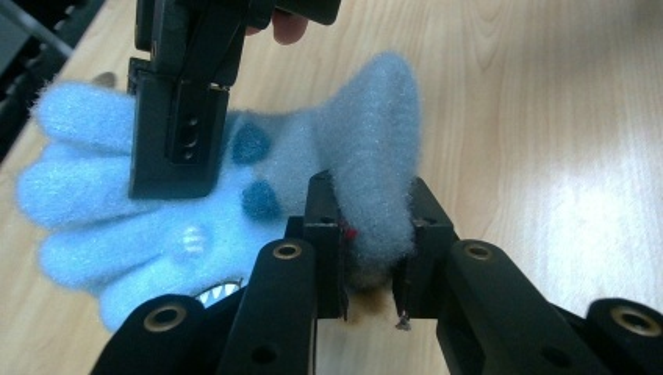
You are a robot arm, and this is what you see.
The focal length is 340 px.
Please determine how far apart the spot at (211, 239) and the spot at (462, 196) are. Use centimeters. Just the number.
15.4
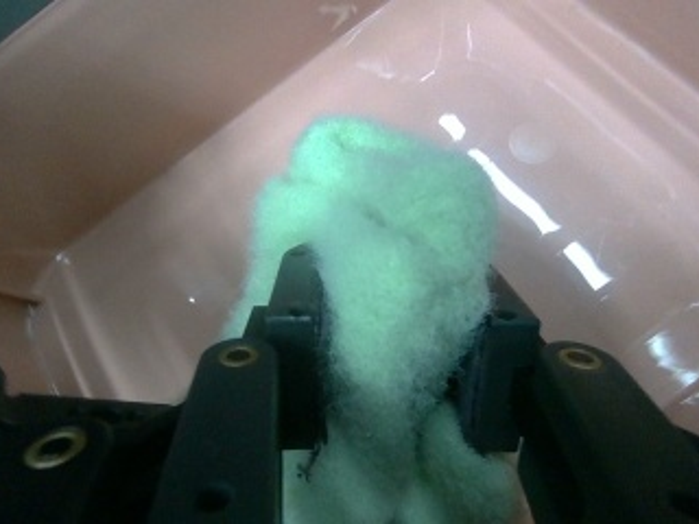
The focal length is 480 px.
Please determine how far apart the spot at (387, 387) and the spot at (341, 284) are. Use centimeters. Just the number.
1.9
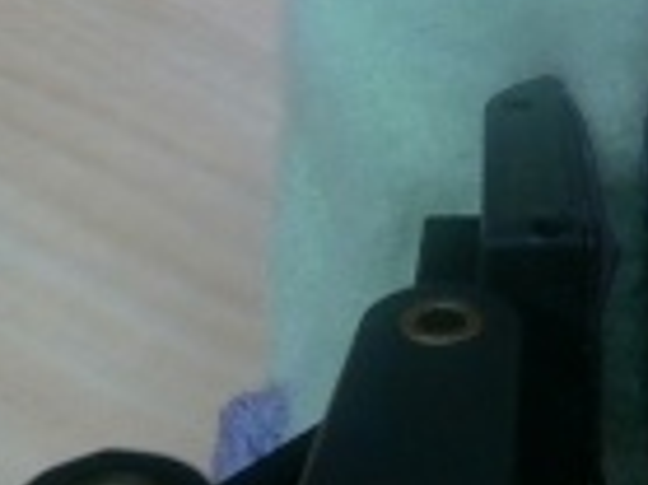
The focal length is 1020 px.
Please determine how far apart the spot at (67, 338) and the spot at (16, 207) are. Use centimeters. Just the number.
2.8
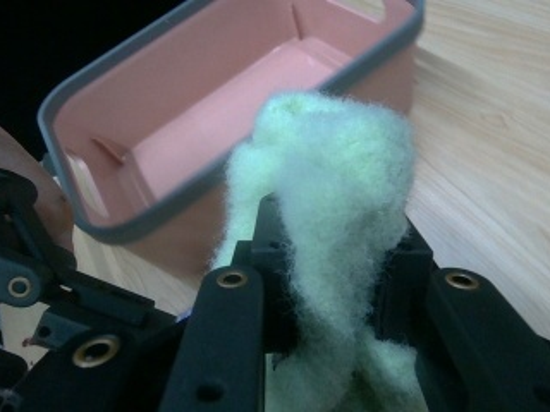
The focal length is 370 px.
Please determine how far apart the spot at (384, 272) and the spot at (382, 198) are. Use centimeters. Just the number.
1.6
